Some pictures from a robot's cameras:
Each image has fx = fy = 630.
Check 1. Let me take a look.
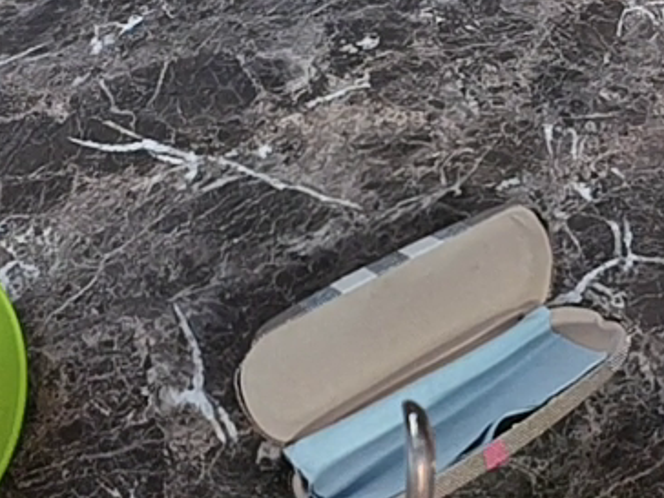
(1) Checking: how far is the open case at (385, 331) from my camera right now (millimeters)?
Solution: 263 mm
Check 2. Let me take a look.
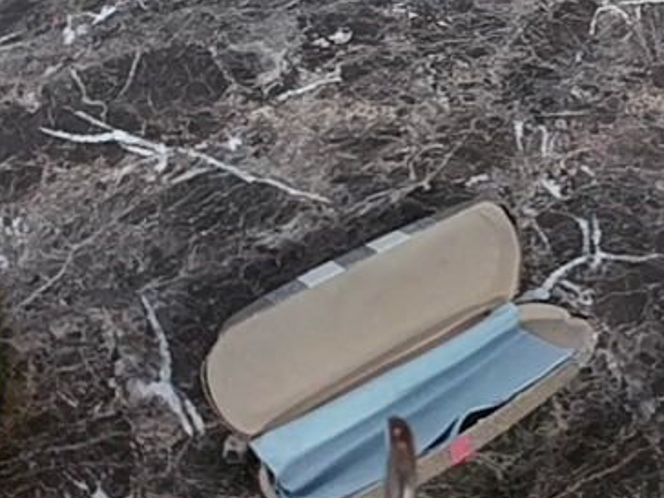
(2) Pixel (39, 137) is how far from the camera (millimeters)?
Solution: 326 mm
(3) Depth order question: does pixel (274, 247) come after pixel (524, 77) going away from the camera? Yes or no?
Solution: no
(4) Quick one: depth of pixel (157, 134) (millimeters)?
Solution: 336 mm
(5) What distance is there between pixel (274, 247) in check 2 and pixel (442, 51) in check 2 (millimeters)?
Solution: 180 mm
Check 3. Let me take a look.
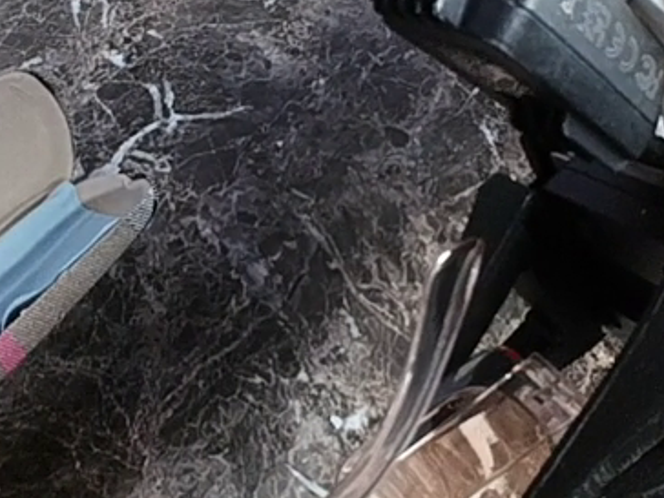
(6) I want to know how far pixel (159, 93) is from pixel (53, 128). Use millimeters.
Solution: 78 mm
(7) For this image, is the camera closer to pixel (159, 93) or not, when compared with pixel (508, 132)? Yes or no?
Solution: yes
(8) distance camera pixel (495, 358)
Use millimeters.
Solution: 172 mm
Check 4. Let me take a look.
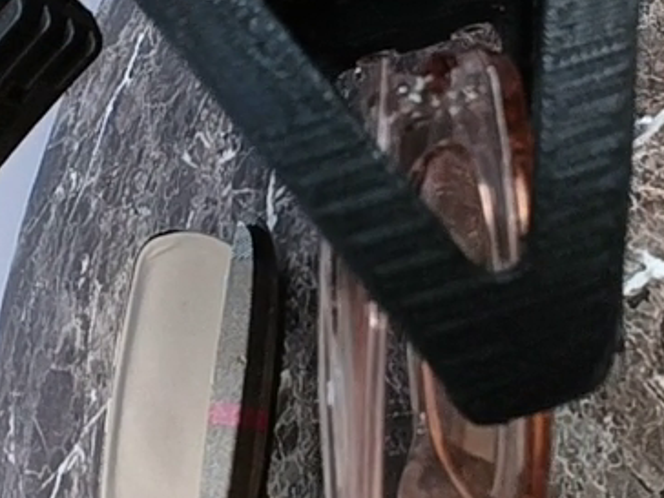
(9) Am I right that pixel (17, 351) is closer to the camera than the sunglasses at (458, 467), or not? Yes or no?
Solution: no
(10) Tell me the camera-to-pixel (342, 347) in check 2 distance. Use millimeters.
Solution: 267 mm
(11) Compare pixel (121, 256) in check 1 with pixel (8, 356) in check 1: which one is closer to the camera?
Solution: pixel (8, 356) in check 1
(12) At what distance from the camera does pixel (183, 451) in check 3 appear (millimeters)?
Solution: 234 mm
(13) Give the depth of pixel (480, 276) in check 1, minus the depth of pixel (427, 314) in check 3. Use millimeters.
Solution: 114 mm
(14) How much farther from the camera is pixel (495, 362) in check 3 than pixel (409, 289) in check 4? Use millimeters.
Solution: 113 mm
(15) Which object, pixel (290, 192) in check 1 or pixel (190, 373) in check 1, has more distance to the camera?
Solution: pixel (290, 192) in check 1
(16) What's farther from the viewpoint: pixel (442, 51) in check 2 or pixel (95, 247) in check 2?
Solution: pixel (442, 51) in check 2
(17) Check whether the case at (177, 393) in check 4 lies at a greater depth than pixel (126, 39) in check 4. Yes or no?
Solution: no
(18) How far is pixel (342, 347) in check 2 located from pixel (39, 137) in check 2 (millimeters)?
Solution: 208 mm
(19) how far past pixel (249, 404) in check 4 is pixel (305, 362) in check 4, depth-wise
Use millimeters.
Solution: 43 mm
